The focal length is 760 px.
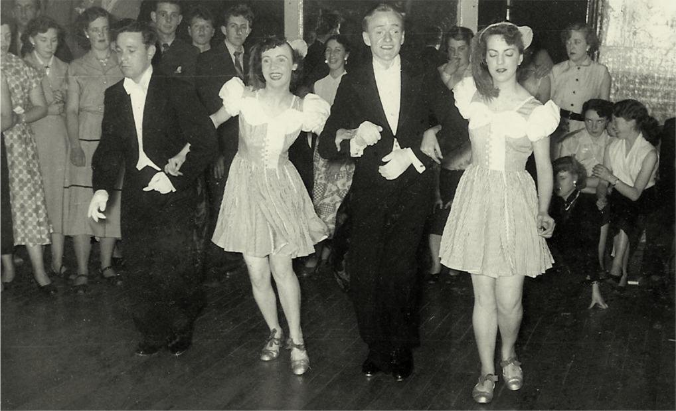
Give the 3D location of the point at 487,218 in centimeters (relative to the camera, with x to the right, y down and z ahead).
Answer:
(59, 5, 301)

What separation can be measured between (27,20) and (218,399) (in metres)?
2.34

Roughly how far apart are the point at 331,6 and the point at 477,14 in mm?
899

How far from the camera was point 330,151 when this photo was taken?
10.6 feet

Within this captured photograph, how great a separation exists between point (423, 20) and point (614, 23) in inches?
41.6

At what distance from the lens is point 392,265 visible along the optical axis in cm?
326

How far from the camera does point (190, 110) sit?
343 cm

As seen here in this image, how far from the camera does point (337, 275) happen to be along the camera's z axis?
4.44 metres

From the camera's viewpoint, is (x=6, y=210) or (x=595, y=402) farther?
(x=6, y=210)

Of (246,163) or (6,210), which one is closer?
(246,163)

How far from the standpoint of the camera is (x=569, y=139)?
4.78 metres

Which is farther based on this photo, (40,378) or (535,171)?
(535,171)

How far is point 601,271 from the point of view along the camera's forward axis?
429cm

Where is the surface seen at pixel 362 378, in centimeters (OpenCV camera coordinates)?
(11, 75, 331)

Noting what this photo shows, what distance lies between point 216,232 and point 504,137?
1330mm

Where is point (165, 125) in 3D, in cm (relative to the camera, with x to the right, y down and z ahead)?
(-78, -36, 345)

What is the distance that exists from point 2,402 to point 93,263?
1974 millimetres

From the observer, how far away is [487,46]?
9.65ft

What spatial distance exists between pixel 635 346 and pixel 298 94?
86.0 inches

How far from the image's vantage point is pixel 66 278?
445 cm

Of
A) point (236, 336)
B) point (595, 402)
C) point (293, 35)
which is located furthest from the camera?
point (293, 35)

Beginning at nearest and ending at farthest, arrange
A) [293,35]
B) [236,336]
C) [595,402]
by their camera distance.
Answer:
[595,402]
[236,336]
[293,35]

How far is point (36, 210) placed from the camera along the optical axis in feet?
13.5
